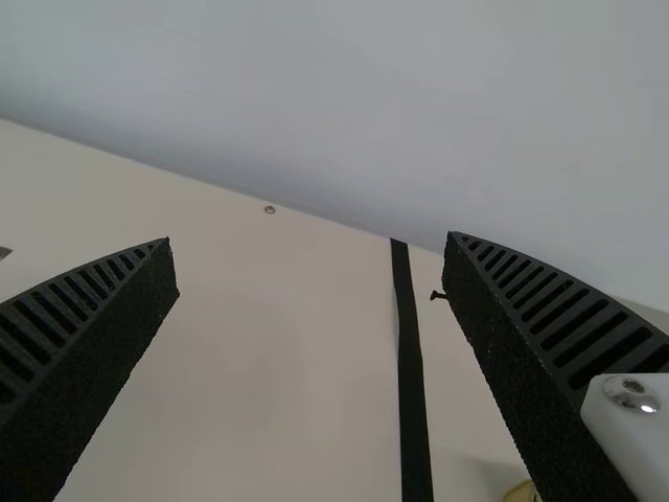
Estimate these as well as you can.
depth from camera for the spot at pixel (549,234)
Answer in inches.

22.4

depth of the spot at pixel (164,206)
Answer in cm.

46.4

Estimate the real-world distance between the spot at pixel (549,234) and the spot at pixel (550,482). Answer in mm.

566

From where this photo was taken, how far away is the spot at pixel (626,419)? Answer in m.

0.055

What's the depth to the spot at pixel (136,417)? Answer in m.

0.278

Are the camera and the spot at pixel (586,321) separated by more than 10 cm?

No

